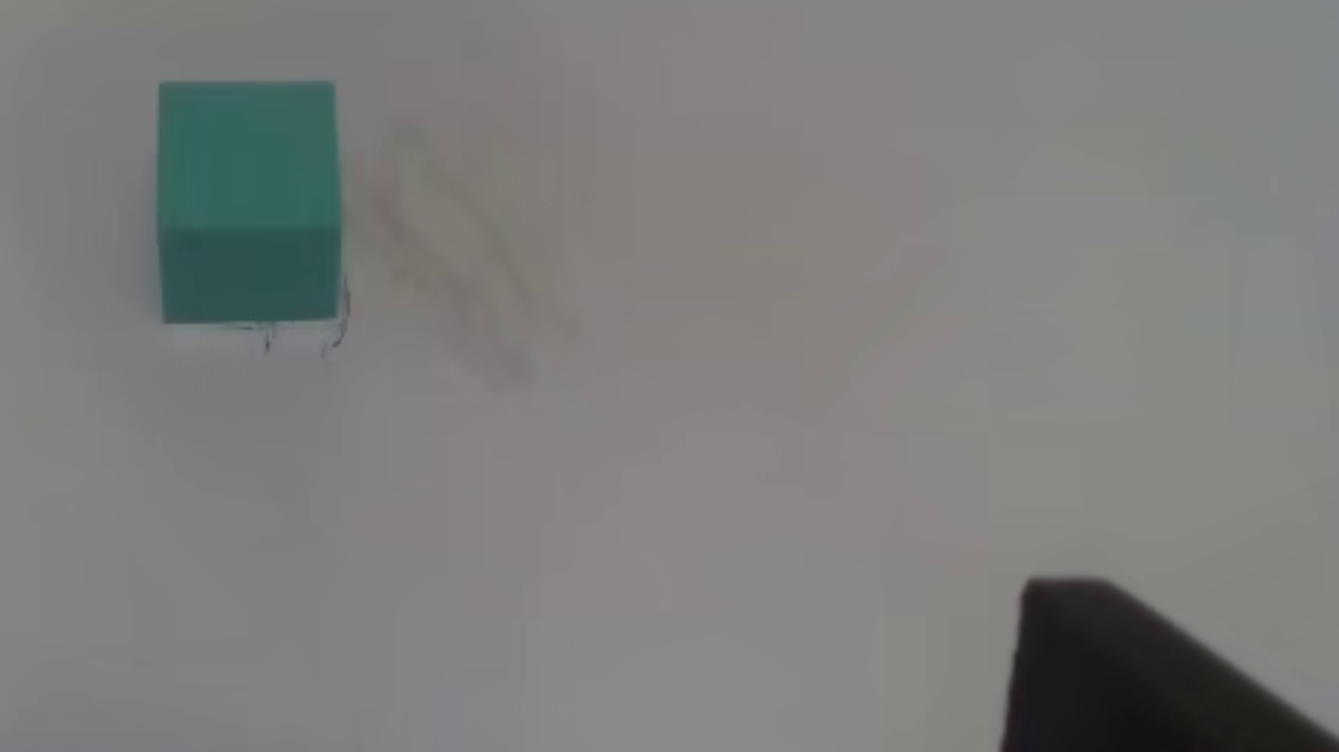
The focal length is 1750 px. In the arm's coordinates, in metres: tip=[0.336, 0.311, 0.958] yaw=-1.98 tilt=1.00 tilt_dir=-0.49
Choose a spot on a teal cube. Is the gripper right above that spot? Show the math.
Teal cube: pixel (250, 198)
Spot straight below the gripper: below the picture
Error right in the picture ≈ -0.022 m
Error up in the picture ≈ 0.168 m
Picture right, in the arm's axes = (cos(yaw), sin(yaw)) = (cos(-1.98), sin(-1.98)) = (-0.398, -0.917)
Picture up, in the arm's axes = (-sin(yaw), cos(yaw)) = (0.917, -0.398)
Move = error right * picture right + error up * picture up = -0.022 * (-0.398, -0.917) + 0.168 * (0.917, -0.398) = (0.163, -0.047) m
Goal = tip + move = (0.336, 0.311) + (0.163, -0.047) = (0.499, 0.264) m
Distance to move = sqrt(0.163^2 + (-0.047)^2) = 0.170 m
Lined up (within 0.02 m)? 0.170 >= 0.02, so no
